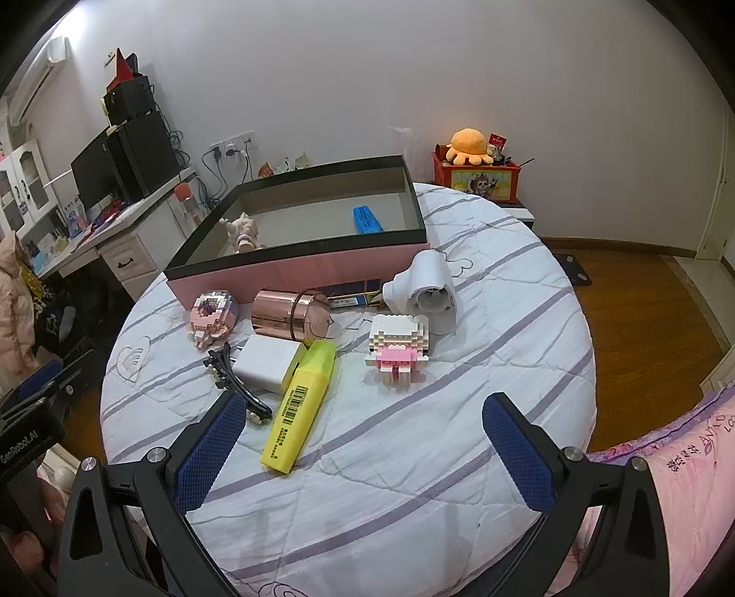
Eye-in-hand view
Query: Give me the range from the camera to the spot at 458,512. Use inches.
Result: I'd estimate 5.0 in.
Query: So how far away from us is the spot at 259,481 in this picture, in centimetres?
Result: Maybe 15.5 cm.
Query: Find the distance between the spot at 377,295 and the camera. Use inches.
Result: The spot at 377,295 sits about 9.6 in away.
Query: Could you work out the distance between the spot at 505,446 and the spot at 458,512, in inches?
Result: Approximately 3.0 in.
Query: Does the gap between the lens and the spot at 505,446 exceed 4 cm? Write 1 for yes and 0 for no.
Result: 1
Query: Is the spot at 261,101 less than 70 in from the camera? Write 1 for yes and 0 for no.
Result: 1
